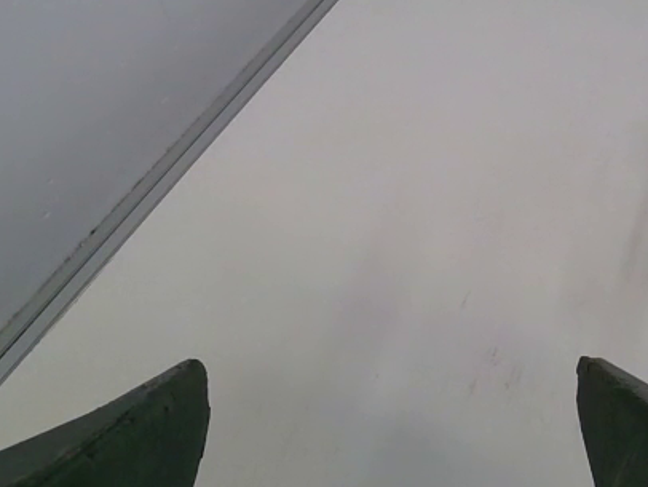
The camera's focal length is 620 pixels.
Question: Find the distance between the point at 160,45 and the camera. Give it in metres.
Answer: 0.430m

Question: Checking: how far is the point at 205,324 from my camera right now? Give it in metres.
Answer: 0.306m

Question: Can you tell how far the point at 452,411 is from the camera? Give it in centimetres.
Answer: 25.9cm

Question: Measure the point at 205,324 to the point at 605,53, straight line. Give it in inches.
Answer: 13.0in

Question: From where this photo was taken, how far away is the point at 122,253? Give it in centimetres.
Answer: 34.4cm

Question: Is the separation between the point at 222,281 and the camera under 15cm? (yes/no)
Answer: No

